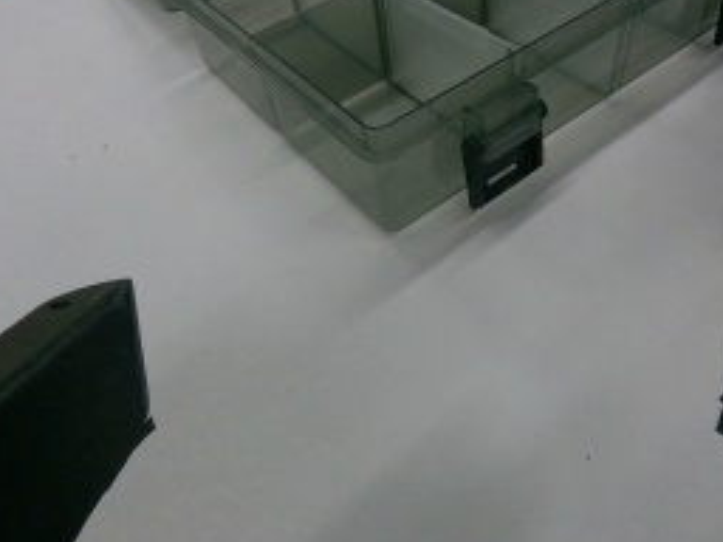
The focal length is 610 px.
Operator: Give the range difference of the point at (32, 111) relative to the point at (365, 142).
Robot: Roughly 9.6 centimeters.
Operator: What's the distance from my viewpoint to the point at (128, 255)?
Robot: Roughly 19.3 centimeters.
Operator: How far from the camera would you say the point at (196, 69) is?
Robot: Roughly 25.2 centimeters.
Operator: From the viewpoint of this shot, is the point at (283, 320) under 30 centimeters away? Answer yes or no.
Robot: Yes.
Operator: how far away is the point at (470, 63) from the camera in this shot
Robot: Roughly 18.1 centimeters.
Operator: What depth does the camera see the point at (495, 74) at?
Robot: Roughly 15.7 centimeters.
